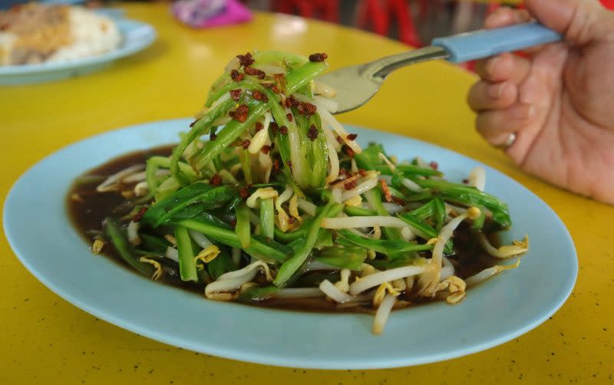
[request] How far does the metal spoon head @ column 372, row 76 sit from the spoon @ column 440, row 47?
[reply] Just about 0.042 meters.
[request] Please work out how wide the blue spoon handle @ column 496, row 41 is.
[reply] 0.013 meters wide.
